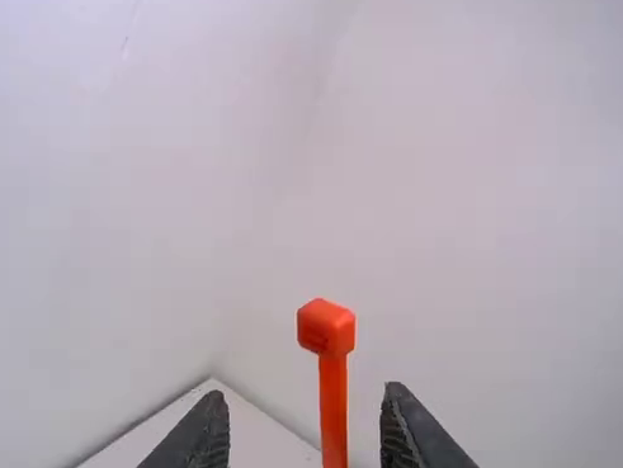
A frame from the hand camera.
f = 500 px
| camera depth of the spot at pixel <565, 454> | 805 millimeters |
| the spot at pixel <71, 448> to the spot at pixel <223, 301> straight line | 347 millimeters |
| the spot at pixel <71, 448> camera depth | 709 millimeters |
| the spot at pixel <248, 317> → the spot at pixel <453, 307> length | 408 millimeters |
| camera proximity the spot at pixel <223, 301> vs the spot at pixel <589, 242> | the spot at pixel <589, 242> |
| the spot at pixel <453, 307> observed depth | 848 millimeters |
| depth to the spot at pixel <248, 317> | 1010 millimeters |
